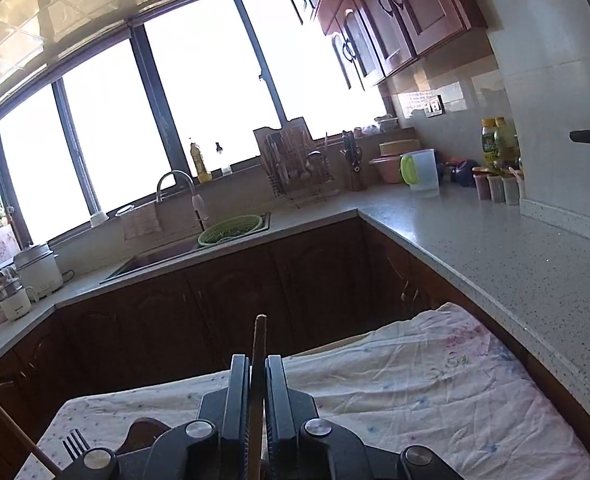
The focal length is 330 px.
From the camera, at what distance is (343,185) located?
1610 millimetres

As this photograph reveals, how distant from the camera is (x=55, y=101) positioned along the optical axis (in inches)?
65.39

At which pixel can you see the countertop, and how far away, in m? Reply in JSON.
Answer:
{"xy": [513, 254], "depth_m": 0.510}

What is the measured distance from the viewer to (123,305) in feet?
4.083

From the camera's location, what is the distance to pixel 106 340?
127.4cm

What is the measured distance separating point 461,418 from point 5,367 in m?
1.394

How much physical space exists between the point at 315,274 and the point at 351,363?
0.824m

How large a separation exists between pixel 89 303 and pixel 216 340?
602 mm

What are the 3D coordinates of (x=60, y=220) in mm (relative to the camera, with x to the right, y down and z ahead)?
(-1594, -178, 1853)

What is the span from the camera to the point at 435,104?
4.442 ft

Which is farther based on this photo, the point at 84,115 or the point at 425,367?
the point at 84,115

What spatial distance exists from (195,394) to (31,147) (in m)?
2.293

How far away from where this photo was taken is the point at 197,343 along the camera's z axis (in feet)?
4.282

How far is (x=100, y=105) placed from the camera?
1.736 metres

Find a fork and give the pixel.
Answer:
(75, 444)

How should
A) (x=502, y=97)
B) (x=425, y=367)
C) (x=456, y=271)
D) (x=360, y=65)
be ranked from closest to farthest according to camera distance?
(x=425, y=367), (x=456, y=271), (x=502, y=97), (x=360, y=65)

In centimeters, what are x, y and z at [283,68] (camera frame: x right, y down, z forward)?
(-3.9, -102.3, 177.6)

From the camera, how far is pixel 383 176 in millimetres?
1580

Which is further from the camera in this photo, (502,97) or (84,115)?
(84,115)
